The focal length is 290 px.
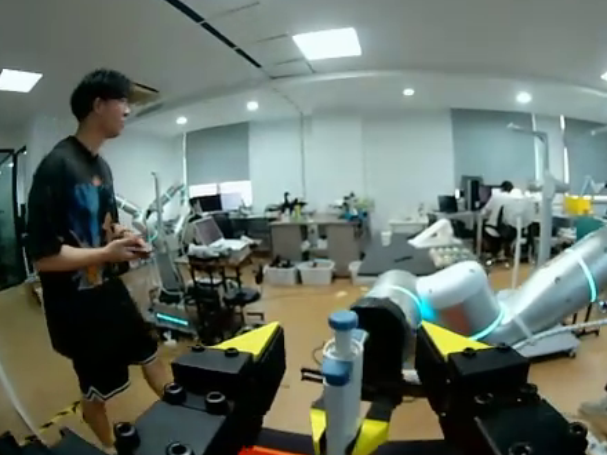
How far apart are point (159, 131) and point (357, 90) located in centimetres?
397.9

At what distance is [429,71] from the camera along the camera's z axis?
289.5 centimetres

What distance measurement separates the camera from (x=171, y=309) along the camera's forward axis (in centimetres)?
227.2

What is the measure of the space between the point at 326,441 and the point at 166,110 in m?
4.57

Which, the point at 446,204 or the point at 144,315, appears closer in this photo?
the point at 144,315

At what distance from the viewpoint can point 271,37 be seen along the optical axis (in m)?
2.31

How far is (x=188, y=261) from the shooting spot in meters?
2.02

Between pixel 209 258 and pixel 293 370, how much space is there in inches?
38.50

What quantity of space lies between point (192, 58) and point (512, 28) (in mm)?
3124

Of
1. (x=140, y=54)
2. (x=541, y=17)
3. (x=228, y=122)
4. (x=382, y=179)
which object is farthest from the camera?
(x=228, y=122)

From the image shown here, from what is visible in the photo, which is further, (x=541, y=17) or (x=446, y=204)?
(x=446, y=204)

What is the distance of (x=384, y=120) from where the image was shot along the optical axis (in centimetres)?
462.6

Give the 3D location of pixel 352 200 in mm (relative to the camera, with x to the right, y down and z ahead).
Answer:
(637, -350, 3783)

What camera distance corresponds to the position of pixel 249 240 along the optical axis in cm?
248.6

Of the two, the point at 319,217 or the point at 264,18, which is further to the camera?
the point at 319,217

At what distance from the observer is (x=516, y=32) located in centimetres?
168.3

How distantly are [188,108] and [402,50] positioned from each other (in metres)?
3.08

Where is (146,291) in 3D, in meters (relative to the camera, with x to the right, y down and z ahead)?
(-1.926, 0.777, 3.151)

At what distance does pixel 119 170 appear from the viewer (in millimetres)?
4327

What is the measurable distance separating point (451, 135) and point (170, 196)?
442.2 cm

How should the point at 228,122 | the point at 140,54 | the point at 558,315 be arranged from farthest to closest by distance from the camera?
the point at 228,122 → the point at 140,54 → the point at 558,315

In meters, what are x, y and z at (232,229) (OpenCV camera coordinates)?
(-1.250, 0.042, 5.048)

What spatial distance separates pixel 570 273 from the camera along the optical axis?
28.8cm
